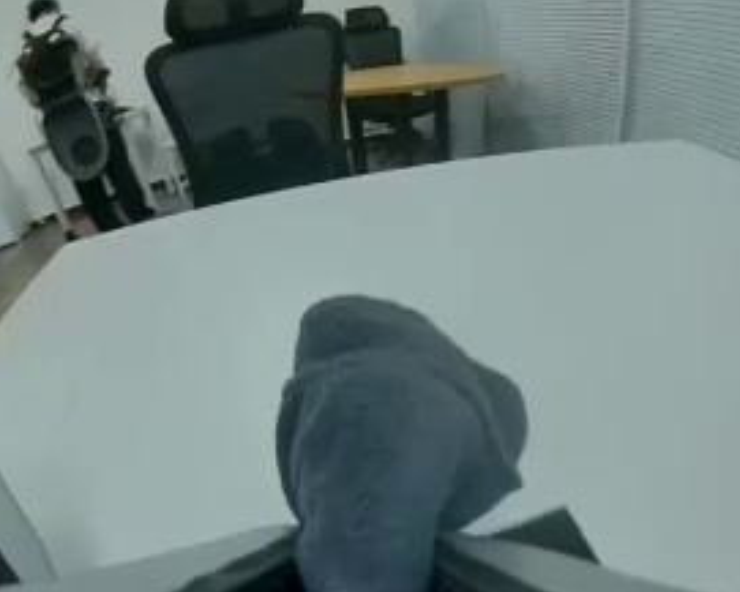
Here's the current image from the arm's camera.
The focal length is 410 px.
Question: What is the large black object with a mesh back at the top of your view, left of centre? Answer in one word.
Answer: Chair

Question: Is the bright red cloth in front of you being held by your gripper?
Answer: The cloth at your gripper is dark grey-blue, not bright red.

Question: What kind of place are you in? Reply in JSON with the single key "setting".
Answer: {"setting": "office"}

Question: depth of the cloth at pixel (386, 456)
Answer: 8.6cm.

